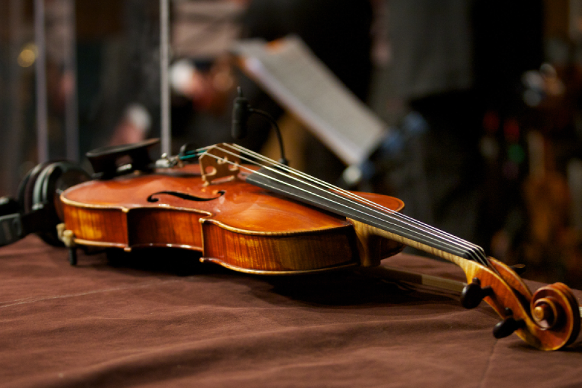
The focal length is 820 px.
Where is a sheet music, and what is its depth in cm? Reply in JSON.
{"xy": [313, 95], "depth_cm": 118.3}
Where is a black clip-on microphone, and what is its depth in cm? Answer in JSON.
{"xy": [243, 117], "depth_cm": 86.0}
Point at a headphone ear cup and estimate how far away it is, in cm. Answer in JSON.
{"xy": [50, 194], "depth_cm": 89.8}
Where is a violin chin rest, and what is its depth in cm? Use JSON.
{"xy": [120, 158], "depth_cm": 90.4}
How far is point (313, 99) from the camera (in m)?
1.177
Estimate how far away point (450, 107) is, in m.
1.172
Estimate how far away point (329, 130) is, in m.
1.161
